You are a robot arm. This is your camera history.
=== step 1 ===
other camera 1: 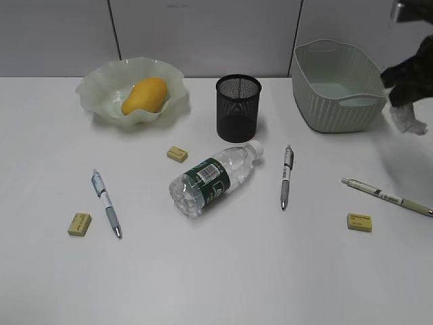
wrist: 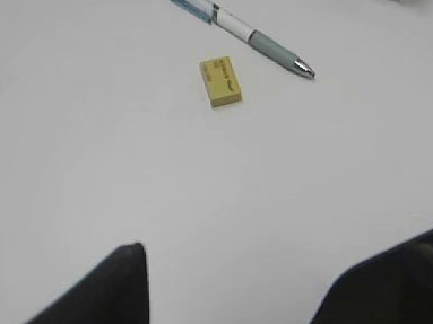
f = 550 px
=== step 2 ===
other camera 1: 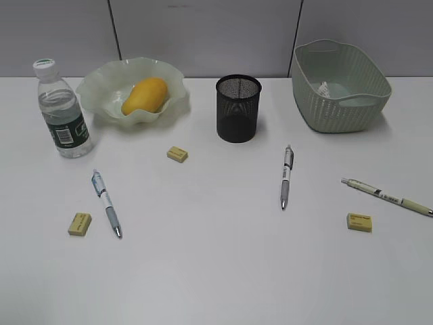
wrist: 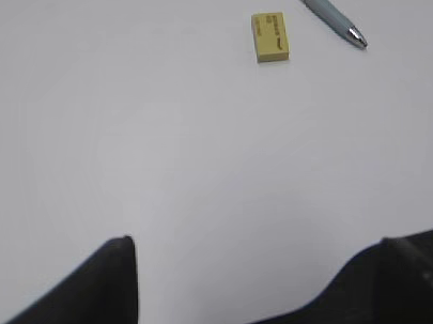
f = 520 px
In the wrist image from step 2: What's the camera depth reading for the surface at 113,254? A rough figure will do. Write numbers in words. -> eleven centimetres
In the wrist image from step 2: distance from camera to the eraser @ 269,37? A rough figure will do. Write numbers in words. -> thirty-five centimetres
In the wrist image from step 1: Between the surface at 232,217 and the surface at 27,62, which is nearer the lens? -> the surface at 232,217
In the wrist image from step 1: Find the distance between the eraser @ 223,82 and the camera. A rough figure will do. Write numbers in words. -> thirty-eight centimetres
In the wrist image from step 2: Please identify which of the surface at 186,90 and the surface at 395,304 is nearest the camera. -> the surface at 395,304
